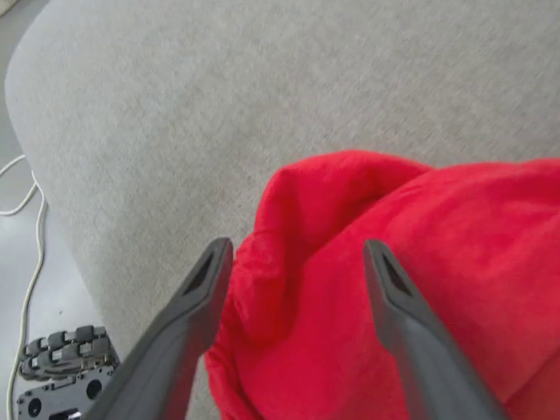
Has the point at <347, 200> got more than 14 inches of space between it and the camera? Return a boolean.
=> false
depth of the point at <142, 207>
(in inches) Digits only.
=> 8.9
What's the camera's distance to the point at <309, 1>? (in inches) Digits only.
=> 8.4
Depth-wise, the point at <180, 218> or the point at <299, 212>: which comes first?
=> point at <299, 212>
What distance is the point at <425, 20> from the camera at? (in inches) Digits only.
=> 7.1
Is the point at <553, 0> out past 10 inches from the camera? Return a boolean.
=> false
